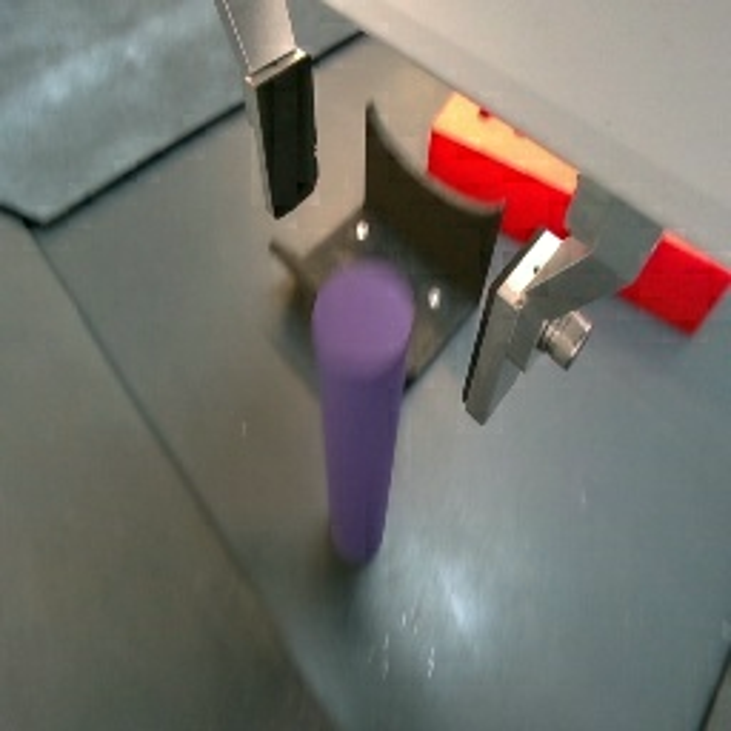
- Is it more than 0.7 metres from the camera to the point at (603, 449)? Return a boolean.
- False
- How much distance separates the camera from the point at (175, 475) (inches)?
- 10.5 inches.
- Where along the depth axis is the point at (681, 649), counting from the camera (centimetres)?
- 24.0 centimetres.
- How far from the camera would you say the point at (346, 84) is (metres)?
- 0.474 metres.
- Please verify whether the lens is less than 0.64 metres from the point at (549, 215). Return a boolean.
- True
